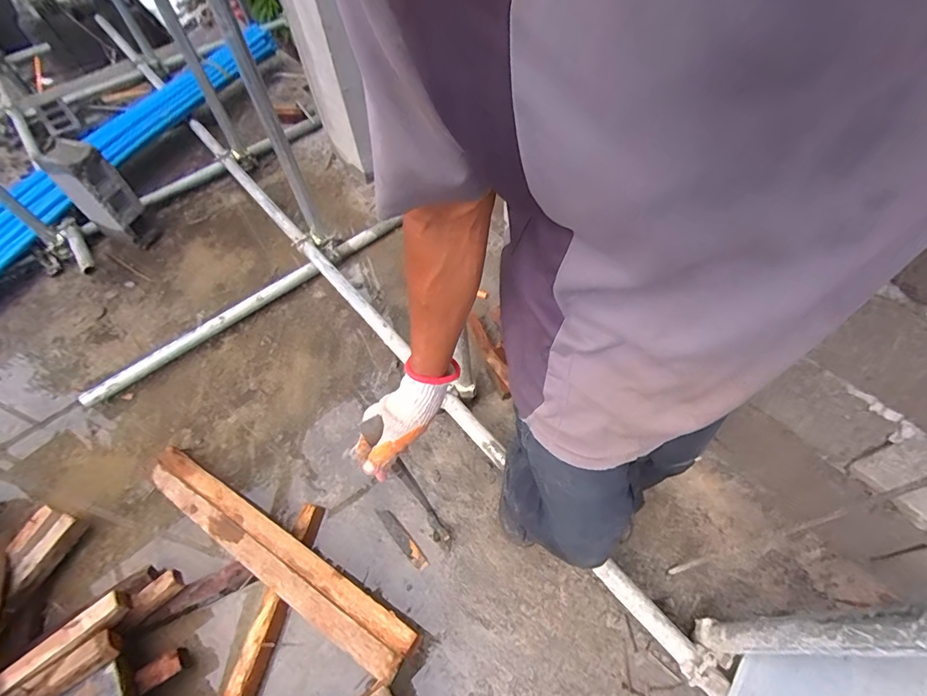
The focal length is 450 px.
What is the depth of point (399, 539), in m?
1.143
